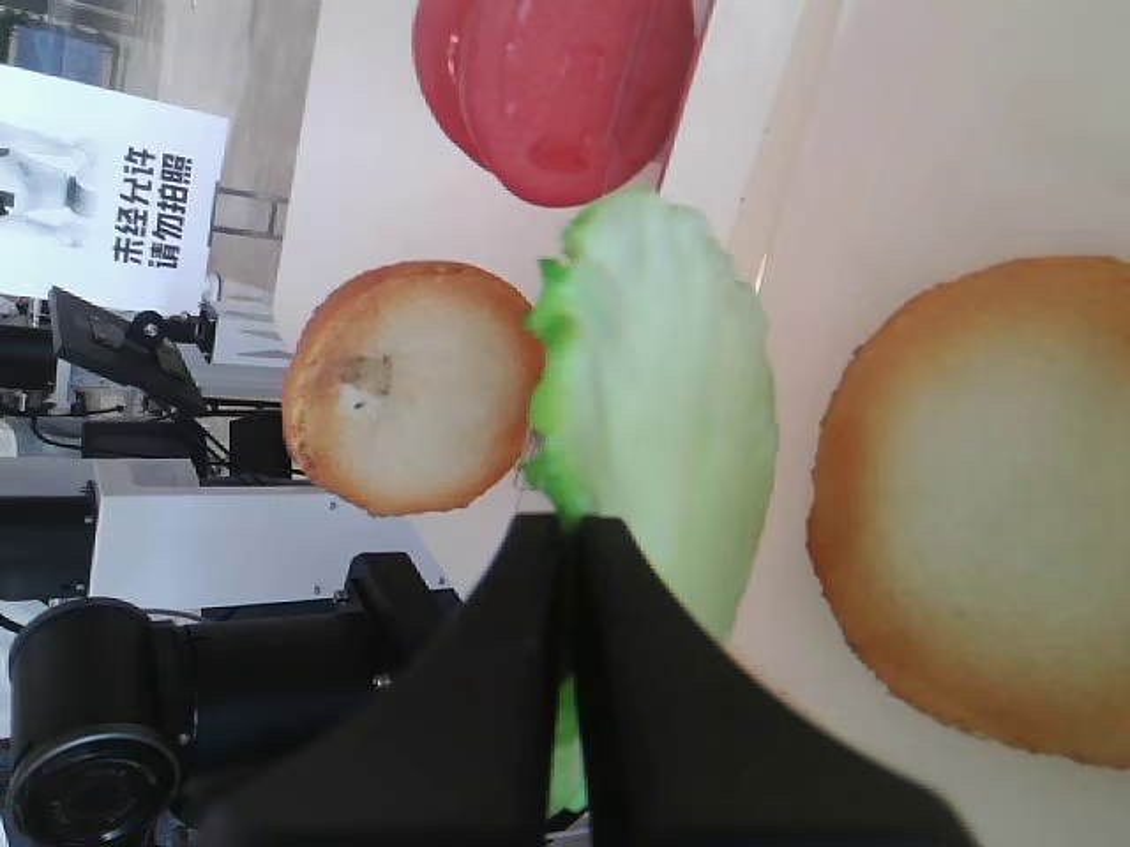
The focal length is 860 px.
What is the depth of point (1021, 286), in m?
0.168
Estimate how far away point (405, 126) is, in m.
0.475
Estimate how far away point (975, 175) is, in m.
0.191
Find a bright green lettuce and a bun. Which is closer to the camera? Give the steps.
Bright green lettuce: at (654, 419), depth ≈ 15.3 cm
Bun: at (414, 374), depth ≈ 29.4 cm
Comparison: 15.3 < 29.4
Closer to the camera: bright green lettuce
